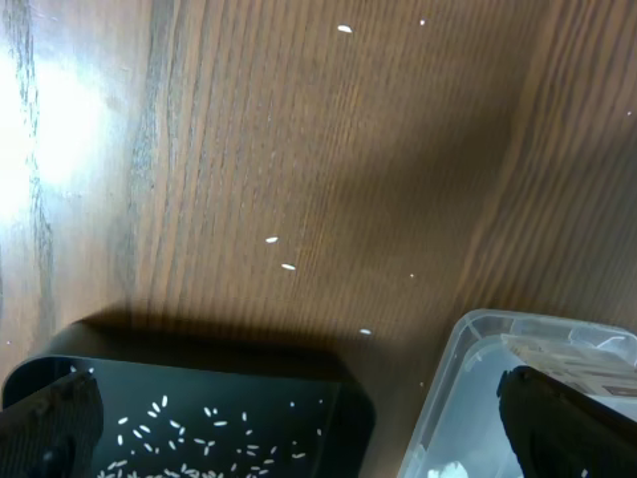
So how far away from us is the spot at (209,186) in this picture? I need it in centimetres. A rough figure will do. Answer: 22 centimetres
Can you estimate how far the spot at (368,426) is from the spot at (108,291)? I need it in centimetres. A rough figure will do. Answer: 17 centimetres
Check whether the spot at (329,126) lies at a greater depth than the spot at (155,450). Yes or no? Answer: no
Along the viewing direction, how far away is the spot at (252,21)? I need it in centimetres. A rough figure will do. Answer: 20 centimetres
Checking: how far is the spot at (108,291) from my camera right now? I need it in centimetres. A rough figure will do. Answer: 23 centimetres
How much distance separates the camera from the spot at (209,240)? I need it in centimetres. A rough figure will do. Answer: 23 centimetres
